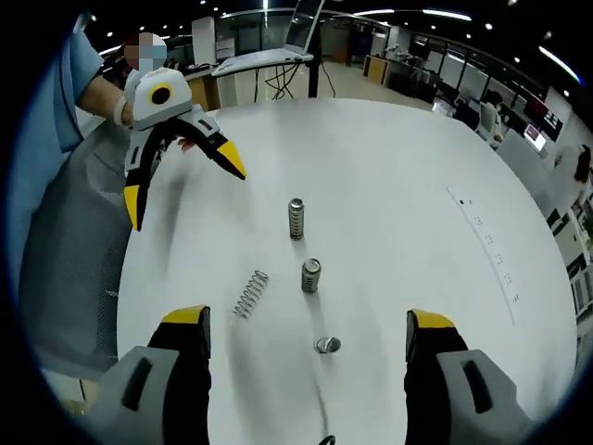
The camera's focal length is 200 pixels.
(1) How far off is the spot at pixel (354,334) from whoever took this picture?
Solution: 0.168 meters.
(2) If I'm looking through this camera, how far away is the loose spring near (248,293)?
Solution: 0.190 meters.
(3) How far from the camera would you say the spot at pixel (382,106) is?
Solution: 0.535 meters.
